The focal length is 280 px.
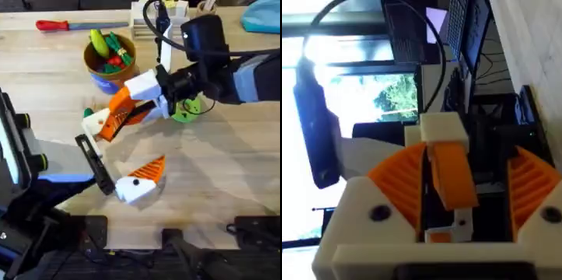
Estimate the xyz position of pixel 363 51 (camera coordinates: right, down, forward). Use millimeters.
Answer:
(-642, -983, 3257)

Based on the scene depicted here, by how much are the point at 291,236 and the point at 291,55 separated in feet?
6.12

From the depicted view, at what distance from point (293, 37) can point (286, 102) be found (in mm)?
815

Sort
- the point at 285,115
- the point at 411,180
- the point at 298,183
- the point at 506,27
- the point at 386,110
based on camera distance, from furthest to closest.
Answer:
the point at 386,110 > the point at 285,115 > the point at 298,183 > the point at 506,27 > the point at 411,180

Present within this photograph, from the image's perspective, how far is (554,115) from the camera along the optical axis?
37.2 cm

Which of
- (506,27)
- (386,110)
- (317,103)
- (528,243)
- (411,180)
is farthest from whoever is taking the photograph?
(386,110)

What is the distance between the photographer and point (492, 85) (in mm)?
2416

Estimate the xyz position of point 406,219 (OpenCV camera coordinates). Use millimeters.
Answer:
(-6, 33, 119)

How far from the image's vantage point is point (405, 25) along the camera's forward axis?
190.3 cm

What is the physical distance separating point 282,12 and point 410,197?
358.4 cm

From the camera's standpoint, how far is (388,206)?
0.12 metres

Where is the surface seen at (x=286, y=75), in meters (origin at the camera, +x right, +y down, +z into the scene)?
(-1.351, -0.649, 3.052)

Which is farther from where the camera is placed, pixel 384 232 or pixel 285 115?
pixel 285 115

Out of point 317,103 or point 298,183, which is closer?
point 317,103

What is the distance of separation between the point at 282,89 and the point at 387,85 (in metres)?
1.01

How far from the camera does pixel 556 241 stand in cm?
10.1

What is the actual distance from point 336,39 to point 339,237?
352.0 centimetres

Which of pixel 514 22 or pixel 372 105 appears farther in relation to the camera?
pixel 372 105

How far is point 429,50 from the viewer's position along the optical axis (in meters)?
2.09

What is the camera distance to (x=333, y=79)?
322.1cm

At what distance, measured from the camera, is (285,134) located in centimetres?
272.5

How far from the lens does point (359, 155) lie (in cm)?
33.0

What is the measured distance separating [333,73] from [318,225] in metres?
1.66
